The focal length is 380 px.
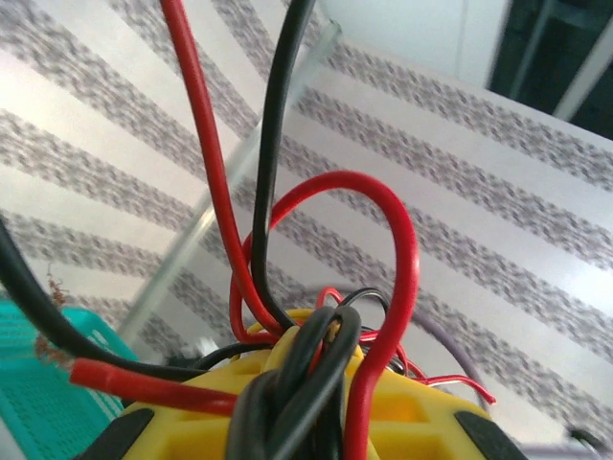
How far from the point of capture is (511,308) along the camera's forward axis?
69.4 centimetres

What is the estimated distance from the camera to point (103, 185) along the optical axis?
0.673 metres

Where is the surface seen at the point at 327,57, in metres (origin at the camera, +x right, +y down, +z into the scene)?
(0.066, -0.431, 0.924)

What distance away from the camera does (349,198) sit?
832 millimetres

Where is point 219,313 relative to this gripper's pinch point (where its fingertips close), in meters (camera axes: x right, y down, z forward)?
(-0.185, 0.151, 0.772)

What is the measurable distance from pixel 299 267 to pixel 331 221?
0.407ft

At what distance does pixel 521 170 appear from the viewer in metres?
0.736

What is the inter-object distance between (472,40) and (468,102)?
1.865 m

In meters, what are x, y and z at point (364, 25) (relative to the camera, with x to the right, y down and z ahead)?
(0.344, -1.111, 2.001)

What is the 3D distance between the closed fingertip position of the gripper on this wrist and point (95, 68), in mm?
620

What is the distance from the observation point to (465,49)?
232.2 centimetres

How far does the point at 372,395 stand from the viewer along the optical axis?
7.1 centimetres

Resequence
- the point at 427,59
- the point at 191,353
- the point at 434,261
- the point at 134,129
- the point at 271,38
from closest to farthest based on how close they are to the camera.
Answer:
the point at 134,129, the point at 434,261, the point at 271,38, the point at 191,353, the point at 427,59

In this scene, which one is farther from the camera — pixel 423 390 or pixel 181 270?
pixel 181 270

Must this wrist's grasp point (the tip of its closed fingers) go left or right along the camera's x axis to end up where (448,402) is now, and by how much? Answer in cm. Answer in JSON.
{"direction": "right", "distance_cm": 2.6}

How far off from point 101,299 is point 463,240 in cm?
77.0

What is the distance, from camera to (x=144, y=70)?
618 mm

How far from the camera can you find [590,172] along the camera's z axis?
0.698m

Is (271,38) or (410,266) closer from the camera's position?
(410,266)

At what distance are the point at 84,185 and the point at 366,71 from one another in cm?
65.2

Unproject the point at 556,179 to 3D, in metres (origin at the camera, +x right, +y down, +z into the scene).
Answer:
(0.490, -0.102, 0.713)

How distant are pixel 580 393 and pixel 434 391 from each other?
2.516 ft

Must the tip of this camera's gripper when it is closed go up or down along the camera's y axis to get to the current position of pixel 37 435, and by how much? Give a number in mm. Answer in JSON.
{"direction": "down", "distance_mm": 256}

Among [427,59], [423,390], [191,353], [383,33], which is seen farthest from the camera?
[427,59]

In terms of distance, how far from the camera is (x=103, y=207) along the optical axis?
69.8 cm

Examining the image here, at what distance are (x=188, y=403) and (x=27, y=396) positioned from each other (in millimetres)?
697

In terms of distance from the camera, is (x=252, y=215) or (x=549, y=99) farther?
(x=549, y=99)
